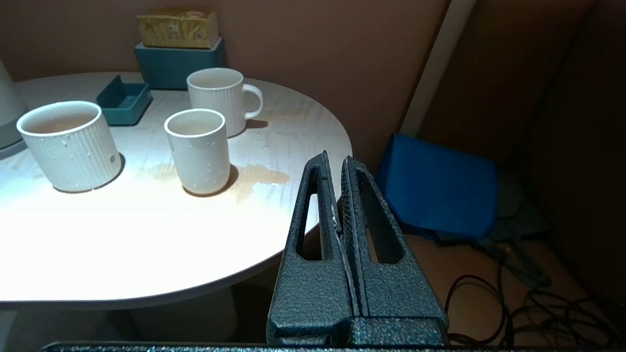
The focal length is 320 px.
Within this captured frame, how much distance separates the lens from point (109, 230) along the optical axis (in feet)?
1.269

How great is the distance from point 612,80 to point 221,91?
2.423ft

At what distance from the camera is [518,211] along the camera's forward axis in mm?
806

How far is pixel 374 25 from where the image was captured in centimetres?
73.6

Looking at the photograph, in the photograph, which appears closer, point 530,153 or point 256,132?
point 256,132

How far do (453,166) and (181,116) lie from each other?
2.247ft

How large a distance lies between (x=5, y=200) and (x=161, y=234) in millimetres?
240

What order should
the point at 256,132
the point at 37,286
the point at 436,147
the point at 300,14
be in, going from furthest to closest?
the point at 436,147
the point at 300,14
the point at 256,132
the point at 37,286

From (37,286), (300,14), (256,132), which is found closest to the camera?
(37,286)

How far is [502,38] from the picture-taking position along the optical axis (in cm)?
70.3

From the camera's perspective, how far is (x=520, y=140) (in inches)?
33.60

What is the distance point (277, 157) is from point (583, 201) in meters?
0.677

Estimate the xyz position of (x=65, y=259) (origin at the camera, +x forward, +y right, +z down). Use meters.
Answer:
(0.348, -0.279, 0.094)

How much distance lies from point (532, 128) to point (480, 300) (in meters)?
0.467

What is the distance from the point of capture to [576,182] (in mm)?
696

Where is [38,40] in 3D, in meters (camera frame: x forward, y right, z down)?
(0.718, -0.636, -0.311)

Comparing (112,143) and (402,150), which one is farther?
(402,150)

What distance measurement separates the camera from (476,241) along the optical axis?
767 mm

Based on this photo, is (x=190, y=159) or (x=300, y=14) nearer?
(x=190, y=159)

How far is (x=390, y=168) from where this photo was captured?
0.804 meters

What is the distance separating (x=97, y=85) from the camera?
71.3 centimetres

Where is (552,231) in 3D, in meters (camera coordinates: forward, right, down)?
(0.764, 0.584, 0.137)

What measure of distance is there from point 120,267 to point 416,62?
77.0 cm
